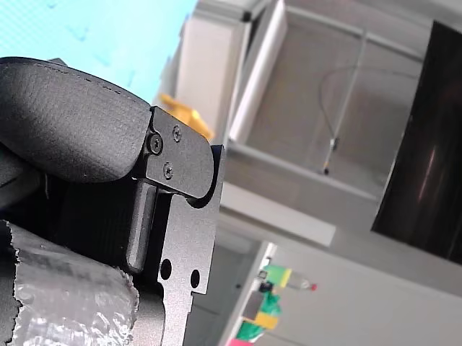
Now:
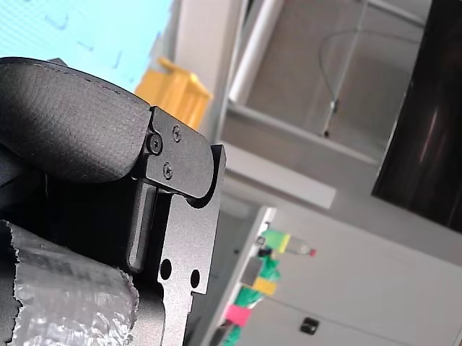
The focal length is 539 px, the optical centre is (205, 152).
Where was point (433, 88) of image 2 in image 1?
[432, 122]
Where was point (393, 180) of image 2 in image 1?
[392, 215]
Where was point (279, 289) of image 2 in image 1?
[281, 323]
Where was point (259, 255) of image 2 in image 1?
[260, 290]
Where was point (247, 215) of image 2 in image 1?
[249, 251]
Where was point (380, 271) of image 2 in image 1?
[379, 304]
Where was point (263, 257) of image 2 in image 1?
[264, 293]
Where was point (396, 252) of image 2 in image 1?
[396, 286]
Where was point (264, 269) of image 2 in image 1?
[265, 305]
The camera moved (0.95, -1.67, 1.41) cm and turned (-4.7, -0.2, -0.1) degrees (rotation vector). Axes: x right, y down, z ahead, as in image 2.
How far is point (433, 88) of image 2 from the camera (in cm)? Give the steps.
In image 1: (432, 122)
Lens distortion: too large to triangulate
Depth ≈ 158.7 cm
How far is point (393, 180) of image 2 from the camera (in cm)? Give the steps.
In image 1: (392, 215)
Lens distortion: too large to triangulate
Depth ≈ 165.1 cm
